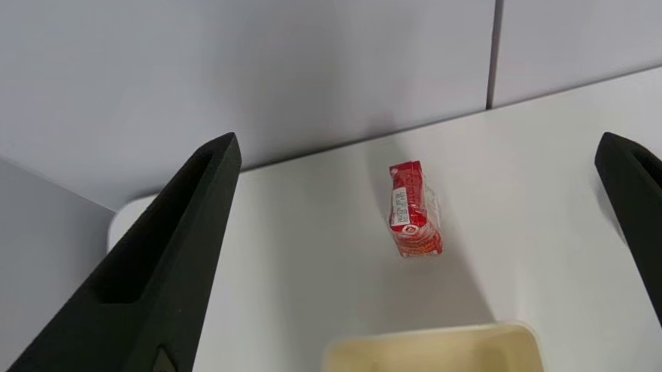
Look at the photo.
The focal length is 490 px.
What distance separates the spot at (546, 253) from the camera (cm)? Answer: 38.1 cm
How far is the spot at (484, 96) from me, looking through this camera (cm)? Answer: 42.4 cm
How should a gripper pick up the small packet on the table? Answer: Close the jaws gently around its sides so the thin wrapper and its contents aren't crushed.
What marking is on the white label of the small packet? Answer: Dark printed markings
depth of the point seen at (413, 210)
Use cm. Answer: 33.1 cm
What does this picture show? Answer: A small red packet lies on a white table between two dark gripper fingers, with the edge of a cream-coloured container at the bottom and a pale panelled wall or partition behind.
